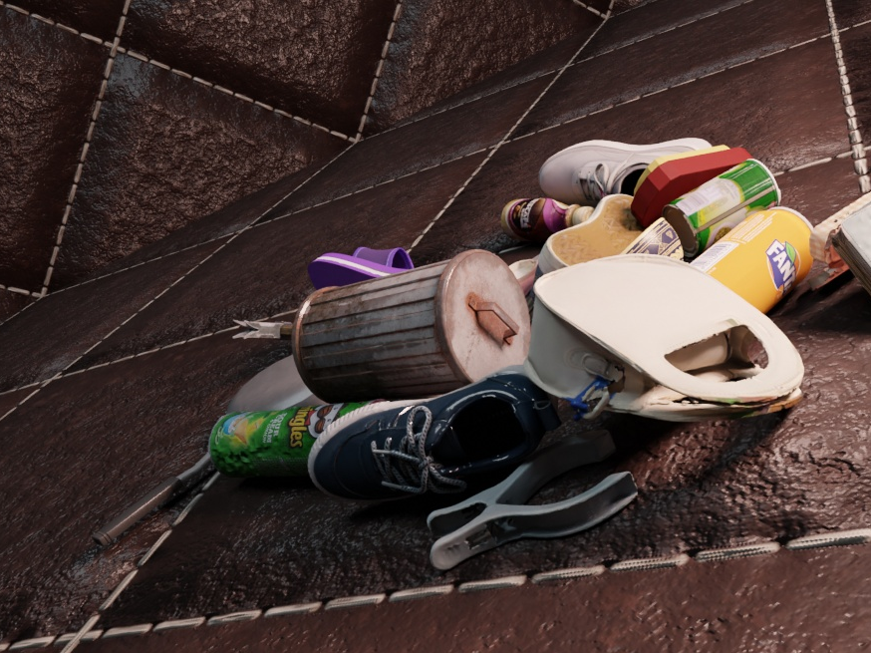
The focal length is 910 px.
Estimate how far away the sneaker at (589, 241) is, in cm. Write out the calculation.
Opposite edges: (535, 267), (643, 227)
Real span parallel to the image plane ≈ 13.2 cm
Span in pixels = √((643 − 535)² + (267 − 227)²) = 115 px
Distance from the camera = focal length × real span ÷ span in pixels = 910 × 13.2 ÷ 115 = 104.5 cm
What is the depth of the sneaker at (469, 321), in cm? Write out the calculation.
Opposite edges: (469, 250), (487, 375)
Real span parallel to the image plane ≈ 13.9 cm
Span in pixels = √((487 − 469)² + (375 − 250)²) = 126 px
Distance from the camera = focal length × real span ÷ span in pixels = 910 × 13.9 ÷ 126 = 100.4 cm
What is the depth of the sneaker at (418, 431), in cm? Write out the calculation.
Opposite edges: (309, 475), (557, 411)
Real span parallel to the image plane ≈ 21.0 cm
Span in pixels = √((557 − 309)² + (475 − 411)²) = 256 px
Distance from the camera = focal length × real span ÷ span in pixels = 910 × 21.0 ÷ 256 = 74.6 cm
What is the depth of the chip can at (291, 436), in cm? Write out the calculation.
Opposite edges: (208, 454), (374, 402)
Real span parallel to the image plane ≈ 17.1 cm
Span in pixels = √((374 − 208)² + (454 − 402)²) = 174 px
Distance from the camera = focal length × real span ÷ span in pixels = 910 × 17.1 ÷ 174 = 89.4 cm
